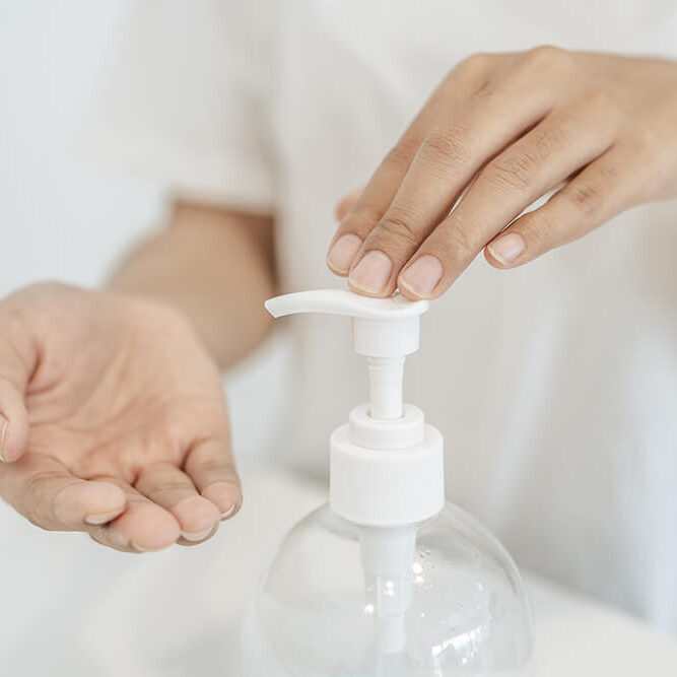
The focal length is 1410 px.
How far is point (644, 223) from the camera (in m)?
0.590
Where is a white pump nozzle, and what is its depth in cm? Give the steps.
Location: (382, 427)
Opposite edges: (355, 293), (400, 525)
Apparent span = √((400 - 355)² + (525 - 293)²) = 236 px
True span ≈ 7.2 cm
Distance from the camera = focal length × true span / apparent span = 1410 × 7.2 / 236 = 43.0 cm
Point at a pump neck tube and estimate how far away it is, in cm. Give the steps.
Location: (386, 387)
Opposite edges: (386, 357), (386, 420)
Apparent span = 420 - 357 = 63 px
True span ≈ 1.9 cm
Distance from the camera = focal length × true span / apparent span = 1410 × 1.9 / 63 = 42.5 cm
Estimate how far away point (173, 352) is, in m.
0.538
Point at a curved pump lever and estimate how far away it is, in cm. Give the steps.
Location: (344, 306)
Opposite edges: (265, 303), (427, 308)
Apparent span = √((427 - 265)² + (308 - 303)²) = 162 px
True span ≈ 4.8 cm
Distance from the camera = focal length × true span / apparent span = 1410 × 4.8 / 162 = 41.8 cm
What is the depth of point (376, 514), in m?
0.428
